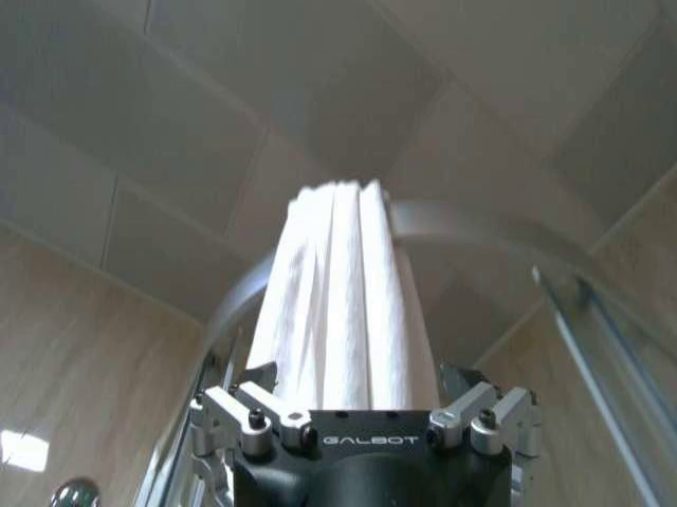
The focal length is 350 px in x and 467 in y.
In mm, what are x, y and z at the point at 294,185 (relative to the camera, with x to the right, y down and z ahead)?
(-113, -136, 863)

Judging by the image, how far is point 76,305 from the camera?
92.4cm

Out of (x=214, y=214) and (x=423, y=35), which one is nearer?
(x=423, y=35)

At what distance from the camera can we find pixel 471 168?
0.818 m

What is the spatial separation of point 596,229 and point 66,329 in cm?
138.1

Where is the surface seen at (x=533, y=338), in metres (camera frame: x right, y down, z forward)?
(0.569, 0.178, 0.994)

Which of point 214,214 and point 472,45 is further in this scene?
point 214,214

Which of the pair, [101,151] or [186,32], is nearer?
[186,32]

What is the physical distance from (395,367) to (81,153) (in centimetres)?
93.9

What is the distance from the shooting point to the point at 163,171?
862 millimetres

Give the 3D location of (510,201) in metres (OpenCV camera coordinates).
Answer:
(0.429, -0.106, 0.855)

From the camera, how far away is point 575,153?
2.575 ft

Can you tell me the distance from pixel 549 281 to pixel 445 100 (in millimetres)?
376

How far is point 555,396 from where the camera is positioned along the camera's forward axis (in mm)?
887

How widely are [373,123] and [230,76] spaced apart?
326 millimetres

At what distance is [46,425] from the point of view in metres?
0.758

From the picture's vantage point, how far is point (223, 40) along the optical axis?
71.6 cm

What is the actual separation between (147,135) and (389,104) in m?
0.575

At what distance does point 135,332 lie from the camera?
3.180 ft

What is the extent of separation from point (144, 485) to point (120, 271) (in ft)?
1.606

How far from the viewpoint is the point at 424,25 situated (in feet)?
2.236
